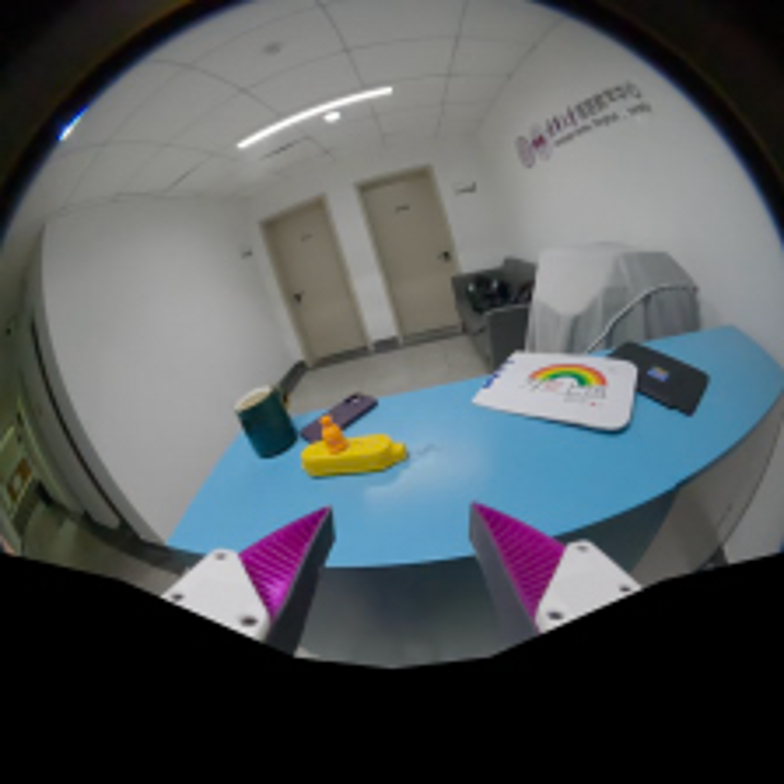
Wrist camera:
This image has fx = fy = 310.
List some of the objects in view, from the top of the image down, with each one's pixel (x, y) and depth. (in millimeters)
beige door: [407, 225]; 3220 mm
beige door: [302, 243]; 3376 mm
gray fabric cover: [579, 288]; 802 mm
black bag: [484, 292]; 2604 mm
dark gray sofa: [498, 334]; 1758 mm
white rainbow notebook: [544, 386]; 504 mm
purple smartphone: [351, 407]; 631 mm
dark green mug: [264, 414]; 533 mm
orange toy figure: [334, 442]; 453 mm
yellow plastic bottle: [330, 456]; 455 mm

